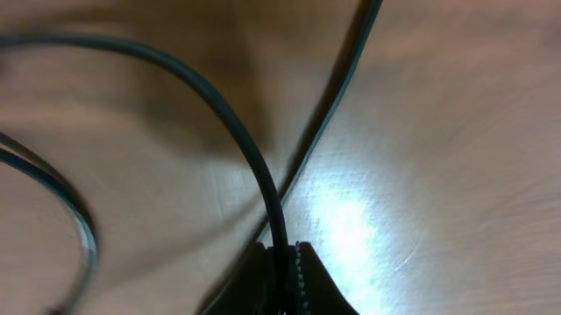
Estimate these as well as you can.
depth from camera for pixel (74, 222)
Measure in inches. Pixel (74, 222) sits about 5.3 inches away.
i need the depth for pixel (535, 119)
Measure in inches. The camera is 5.0 inches from pixel (535, 119).
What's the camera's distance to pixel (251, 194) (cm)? The camera is 13.5 centimetres from pixel (251, 194).
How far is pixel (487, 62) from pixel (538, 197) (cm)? I get 7.9 centimetres.
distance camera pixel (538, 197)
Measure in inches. Pixel (538, 197) sits about 5.6 inches away.
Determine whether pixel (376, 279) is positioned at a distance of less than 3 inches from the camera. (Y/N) N.
